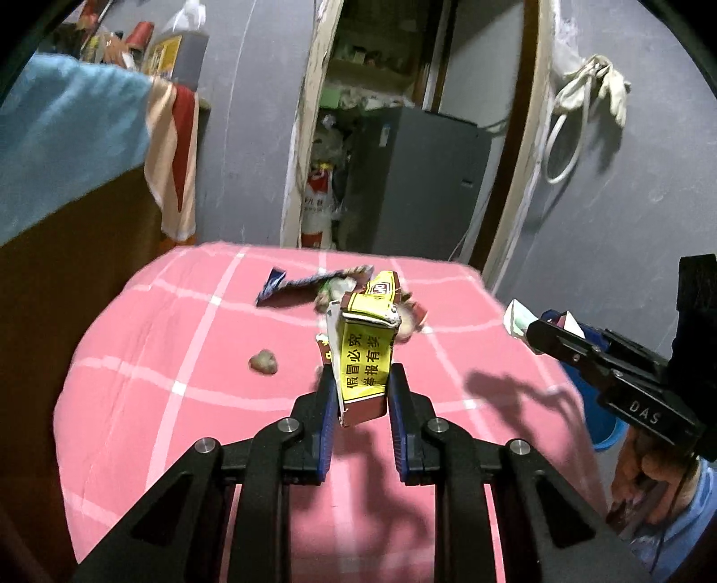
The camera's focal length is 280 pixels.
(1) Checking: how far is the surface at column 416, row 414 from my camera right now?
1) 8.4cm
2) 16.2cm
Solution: 1) 8.4cm
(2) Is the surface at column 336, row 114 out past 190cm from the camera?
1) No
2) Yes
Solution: 1) No
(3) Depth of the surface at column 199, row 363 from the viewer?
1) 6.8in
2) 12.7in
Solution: 1) 6.8in
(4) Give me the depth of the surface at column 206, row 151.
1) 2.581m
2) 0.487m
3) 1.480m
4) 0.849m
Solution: 2) 0.487m
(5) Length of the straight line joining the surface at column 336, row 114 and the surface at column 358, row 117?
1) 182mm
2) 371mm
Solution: 1) 182mm
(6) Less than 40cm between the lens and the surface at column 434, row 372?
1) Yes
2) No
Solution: 1) Yes
